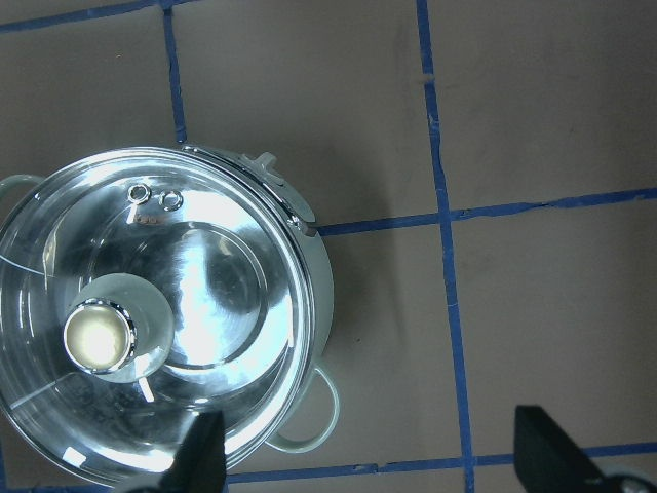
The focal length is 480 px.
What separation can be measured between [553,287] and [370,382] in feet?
0.641

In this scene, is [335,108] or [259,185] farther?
[335,108]

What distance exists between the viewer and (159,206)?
1.319 feet

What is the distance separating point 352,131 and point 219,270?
0.180m

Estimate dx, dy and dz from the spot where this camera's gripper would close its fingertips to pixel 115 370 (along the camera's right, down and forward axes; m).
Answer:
(-0.139, 0.015, 0.122)

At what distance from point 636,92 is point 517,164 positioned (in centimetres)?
12.4

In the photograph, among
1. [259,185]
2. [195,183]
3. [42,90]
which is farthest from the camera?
[42,90]

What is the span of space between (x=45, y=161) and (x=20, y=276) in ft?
0.571

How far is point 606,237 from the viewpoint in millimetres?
441

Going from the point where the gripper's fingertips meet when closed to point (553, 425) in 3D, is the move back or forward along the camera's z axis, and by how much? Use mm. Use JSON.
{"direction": "back", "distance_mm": 31}

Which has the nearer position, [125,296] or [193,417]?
[125,296]

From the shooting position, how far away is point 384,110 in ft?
1.479

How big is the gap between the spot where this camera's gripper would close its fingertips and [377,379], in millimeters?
313

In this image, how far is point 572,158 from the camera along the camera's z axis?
44.0 centimetres

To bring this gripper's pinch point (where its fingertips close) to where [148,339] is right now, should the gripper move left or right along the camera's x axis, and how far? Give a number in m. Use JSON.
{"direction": "left", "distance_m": 0.123}

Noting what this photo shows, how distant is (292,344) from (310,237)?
3.36 inches

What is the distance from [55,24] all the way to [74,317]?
0.348 metres

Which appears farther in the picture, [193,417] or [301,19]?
[301,19]

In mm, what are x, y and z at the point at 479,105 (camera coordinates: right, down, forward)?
(139, -131, 444)

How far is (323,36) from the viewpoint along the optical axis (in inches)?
17.79

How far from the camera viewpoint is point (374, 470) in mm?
468

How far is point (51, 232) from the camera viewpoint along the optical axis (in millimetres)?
360

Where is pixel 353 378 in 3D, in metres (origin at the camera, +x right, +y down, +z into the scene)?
(0.022, 0.128, 0.465)

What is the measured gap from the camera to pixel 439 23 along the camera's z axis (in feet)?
1.454

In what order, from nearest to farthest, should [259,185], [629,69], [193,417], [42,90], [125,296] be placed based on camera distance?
[125,296] < [259,185] < [193,417] < [629,69] < [42,90]

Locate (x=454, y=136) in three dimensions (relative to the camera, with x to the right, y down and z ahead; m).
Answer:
(0.116, -0.103, 0.447)

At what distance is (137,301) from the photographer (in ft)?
0.968
